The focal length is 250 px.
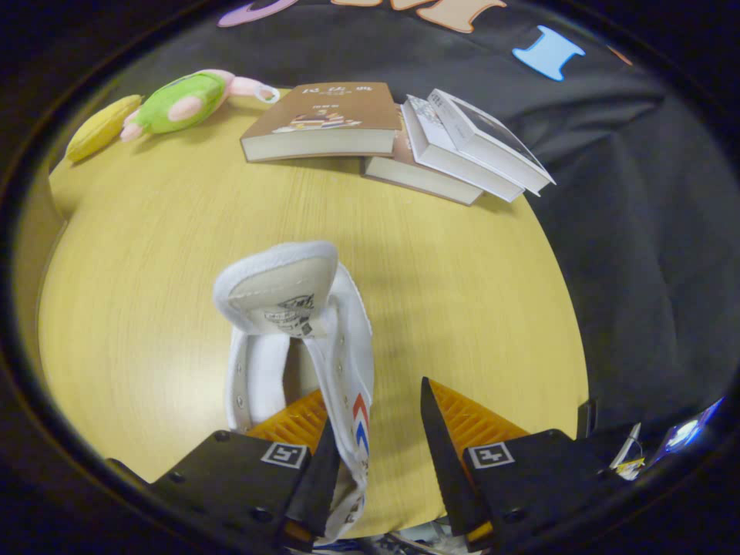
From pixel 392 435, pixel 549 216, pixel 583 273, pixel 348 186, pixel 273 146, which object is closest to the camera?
pixel 392 435

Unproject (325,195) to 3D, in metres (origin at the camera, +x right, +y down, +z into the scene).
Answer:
(-0.048, -0.100, 0.254)

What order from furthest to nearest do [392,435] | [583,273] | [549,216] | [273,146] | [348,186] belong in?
[549,216] → [583,273] → [348,186] → [273,146] → [392,435]

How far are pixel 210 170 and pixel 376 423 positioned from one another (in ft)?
1.09

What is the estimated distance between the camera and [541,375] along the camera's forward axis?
0.843 ft

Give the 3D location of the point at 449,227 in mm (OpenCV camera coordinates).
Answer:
(98, -74, 301)

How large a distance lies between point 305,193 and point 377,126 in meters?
0.11

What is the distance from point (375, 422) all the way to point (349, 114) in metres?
0.36

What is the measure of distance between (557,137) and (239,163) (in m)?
0.88

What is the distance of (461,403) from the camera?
0.10m

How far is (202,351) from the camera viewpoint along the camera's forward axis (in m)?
0.16

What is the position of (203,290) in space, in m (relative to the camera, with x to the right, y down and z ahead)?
(-0.138, 0.010, 0.175)

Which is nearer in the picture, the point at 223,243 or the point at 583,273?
the point at 223,243

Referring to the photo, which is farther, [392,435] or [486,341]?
[486,341]

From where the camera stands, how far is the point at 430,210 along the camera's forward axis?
0.30 m

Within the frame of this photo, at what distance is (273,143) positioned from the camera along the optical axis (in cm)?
21.9

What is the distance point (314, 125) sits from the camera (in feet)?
0.71

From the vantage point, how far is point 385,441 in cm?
16.8

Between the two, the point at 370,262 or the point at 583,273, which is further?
the point at 583,273

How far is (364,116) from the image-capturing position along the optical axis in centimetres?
23.2

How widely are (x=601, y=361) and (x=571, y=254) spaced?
400 mm

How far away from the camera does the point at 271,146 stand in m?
0.22

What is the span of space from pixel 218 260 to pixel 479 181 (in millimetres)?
323
